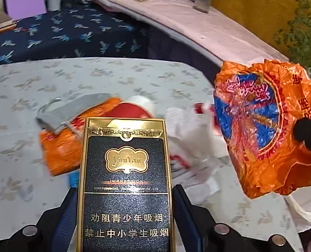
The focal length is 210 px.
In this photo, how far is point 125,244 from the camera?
9.6 centimetres

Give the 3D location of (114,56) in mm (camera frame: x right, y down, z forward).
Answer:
(-153, -273, 758)

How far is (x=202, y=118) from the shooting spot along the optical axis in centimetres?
25.5

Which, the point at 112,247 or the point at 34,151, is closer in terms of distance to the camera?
the point at 112,247

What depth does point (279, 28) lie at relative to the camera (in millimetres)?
892

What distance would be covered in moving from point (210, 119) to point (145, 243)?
193 mm

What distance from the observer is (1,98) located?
283mm

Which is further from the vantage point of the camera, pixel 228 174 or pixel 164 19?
pixel 164 19

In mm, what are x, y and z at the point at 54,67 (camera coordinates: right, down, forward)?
(-205, -125, 375)

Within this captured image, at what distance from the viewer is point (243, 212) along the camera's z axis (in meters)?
0.26

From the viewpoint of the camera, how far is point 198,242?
0.07m

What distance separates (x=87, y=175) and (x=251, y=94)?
0.13 metres

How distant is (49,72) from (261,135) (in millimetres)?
383

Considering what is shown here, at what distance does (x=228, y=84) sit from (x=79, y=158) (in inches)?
7.22

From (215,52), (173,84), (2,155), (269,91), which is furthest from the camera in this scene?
(215,52)

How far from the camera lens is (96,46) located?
0.65m

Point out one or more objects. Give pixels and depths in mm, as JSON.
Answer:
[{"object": "grey scrap", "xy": [70, 110], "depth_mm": 252}]

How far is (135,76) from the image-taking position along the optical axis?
0.41 metres
